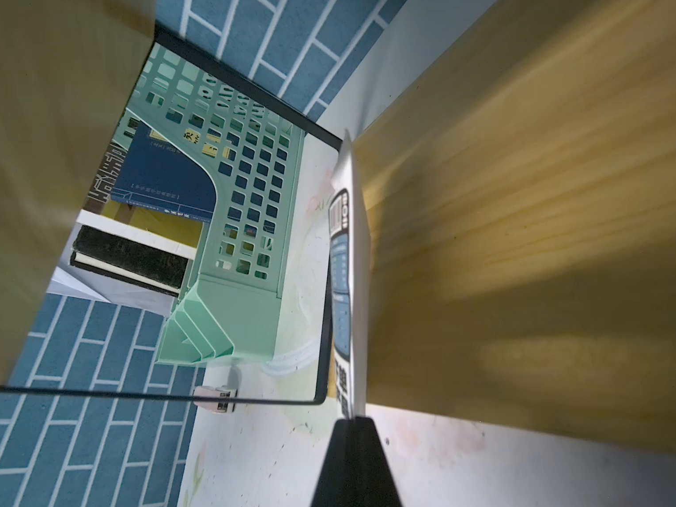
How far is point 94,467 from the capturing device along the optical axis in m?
0.519

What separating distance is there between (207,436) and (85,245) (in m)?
0.302

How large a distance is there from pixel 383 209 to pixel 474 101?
0.074m

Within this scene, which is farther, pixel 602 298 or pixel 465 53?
pixel 465 53

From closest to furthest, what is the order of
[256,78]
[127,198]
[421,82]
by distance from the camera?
[421,82]
[127,198]
[256,78]

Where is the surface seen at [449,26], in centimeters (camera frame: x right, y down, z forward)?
(7.9, -14.7, 20.9)

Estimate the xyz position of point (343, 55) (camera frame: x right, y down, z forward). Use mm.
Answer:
(8, -224, 367)

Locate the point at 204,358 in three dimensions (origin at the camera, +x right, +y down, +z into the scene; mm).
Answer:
(-183, 136, 413)

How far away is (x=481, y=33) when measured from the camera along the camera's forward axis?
0.163 meters

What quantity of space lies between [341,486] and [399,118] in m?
0.201

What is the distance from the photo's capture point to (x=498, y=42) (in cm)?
15.0

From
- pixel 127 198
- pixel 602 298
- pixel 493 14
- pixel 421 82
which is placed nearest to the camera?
pixel 602 298

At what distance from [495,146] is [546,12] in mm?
59

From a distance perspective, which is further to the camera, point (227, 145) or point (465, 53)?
point (227, 145)

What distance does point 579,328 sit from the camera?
9.0 centimetres

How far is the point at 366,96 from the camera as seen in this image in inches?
11.80

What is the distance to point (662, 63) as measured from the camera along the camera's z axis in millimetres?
90

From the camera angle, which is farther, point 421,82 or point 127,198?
point 127,198

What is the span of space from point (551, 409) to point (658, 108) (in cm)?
9.2

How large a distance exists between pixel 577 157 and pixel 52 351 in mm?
759

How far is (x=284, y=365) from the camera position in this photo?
289 millimetres

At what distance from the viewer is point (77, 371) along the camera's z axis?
0.549 metres

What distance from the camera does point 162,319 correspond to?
64.5 centimetres
